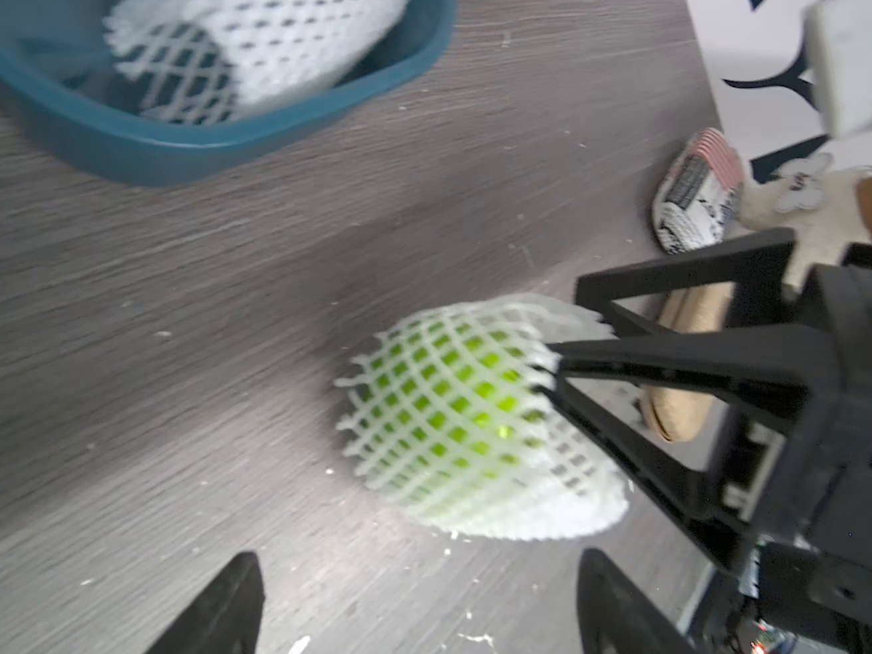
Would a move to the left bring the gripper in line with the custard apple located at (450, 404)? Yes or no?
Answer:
No.
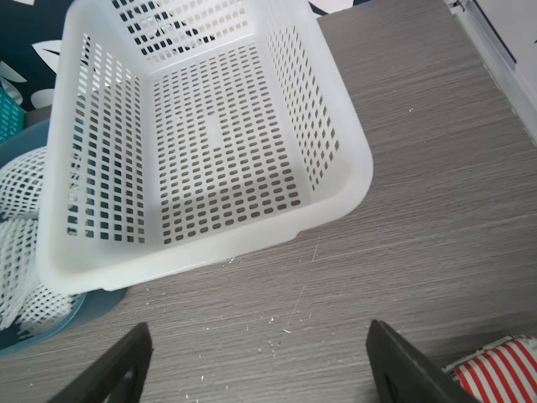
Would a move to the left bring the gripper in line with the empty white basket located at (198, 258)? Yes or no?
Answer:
Yes.
